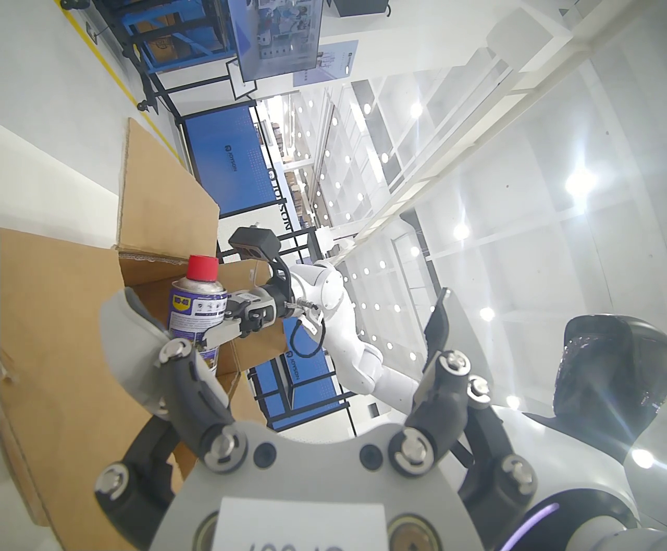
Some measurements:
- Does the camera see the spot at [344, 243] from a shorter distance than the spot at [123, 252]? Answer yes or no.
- No
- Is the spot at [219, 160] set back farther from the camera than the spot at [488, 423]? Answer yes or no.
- Yes
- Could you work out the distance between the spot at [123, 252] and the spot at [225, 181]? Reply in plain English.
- The estimated distance from the spot at [225, 181] to the spot at [123, 252] is 3.56 metres.
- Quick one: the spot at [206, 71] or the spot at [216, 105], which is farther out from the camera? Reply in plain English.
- Between the spot at [216, 105] and the spot at [206, 71], the one lying at greater depth is the spot at [216, 105].
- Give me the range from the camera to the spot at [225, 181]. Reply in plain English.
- Measured from the camera, the spot at [225, 181] is 3.34 metres away.
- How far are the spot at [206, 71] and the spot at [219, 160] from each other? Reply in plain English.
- The actual distance between the spot at [206, 71] and the spot at [219, 160] is close to 0.99 metres.
